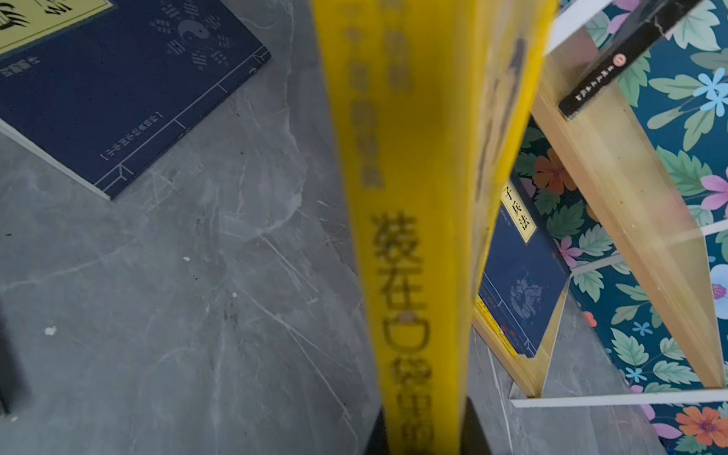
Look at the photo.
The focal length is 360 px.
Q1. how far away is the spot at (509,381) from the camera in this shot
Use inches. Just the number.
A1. 16.3

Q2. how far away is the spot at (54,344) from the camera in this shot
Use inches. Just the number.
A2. 9.1

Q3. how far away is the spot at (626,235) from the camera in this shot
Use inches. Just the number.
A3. 8.7

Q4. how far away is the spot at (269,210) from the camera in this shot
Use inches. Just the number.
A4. 12.6

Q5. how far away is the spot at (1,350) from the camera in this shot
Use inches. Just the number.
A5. 8.7

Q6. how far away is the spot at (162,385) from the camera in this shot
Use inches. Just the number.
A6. 9.8

